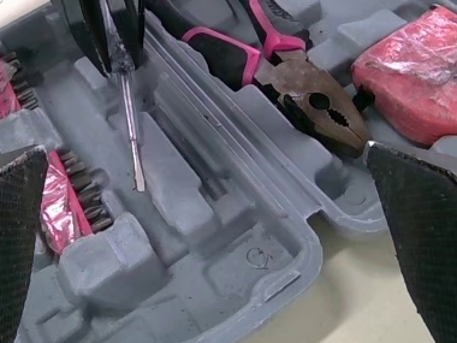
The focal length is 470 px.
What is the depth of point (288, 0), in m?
0.23
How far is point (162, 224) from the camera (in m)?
0.19
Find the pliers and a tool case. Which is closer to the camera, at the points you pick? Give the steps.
Pliers: pixel (306, 93), depth ≈ 20.2 cm
Tool case: pixel (205, 253), depth ≈ 18.1 cm
Comparison: 18.1 < 20.2
Closer: tool case
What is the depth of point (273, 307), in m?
0.15
